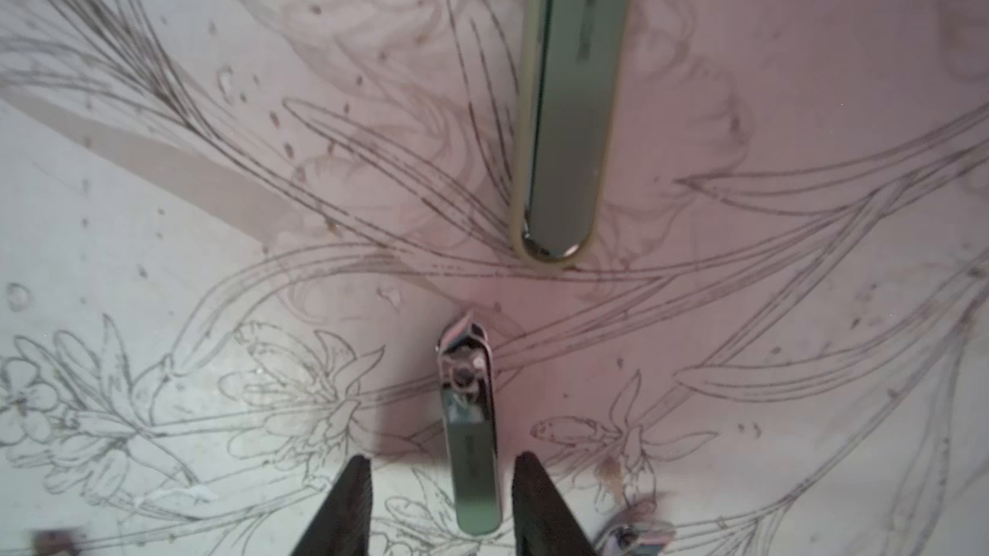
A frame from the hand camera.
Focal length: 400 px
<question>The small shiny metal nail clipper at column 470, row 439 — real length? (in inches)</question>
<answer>Based on the photo, the length of the small shiny metal nail clipper at column 470, row 439 is estimated at 2.0 inches.</answer>
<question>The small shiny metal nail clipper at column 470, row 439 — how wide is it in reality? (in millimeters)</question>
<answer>The breadth of the small shiny metal nail clipper at column 470, row 439 is about 12 millimeters.</answer>
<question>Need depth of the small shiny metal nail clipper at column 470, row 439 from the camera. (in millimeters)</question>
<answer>The small shiny metal nail clipper at column 470, row 439 appears at a camera distance of 92 millimeters.</answer>
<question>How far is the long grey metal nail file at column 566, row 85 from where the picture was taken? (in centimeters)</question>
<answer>The long grey metal nail file at column 566, row 85 is at a depth of 7.5 centimeters.</answer>
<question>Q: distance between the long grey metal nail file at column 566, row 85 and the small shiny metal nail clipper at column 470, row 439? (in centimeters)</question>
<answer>Measured point to point, the long grey metal nail file at column 566, row 85 and the small shiny metal nail clipper at column 470, row 439 are 7.3 centimeters apart.</answer>
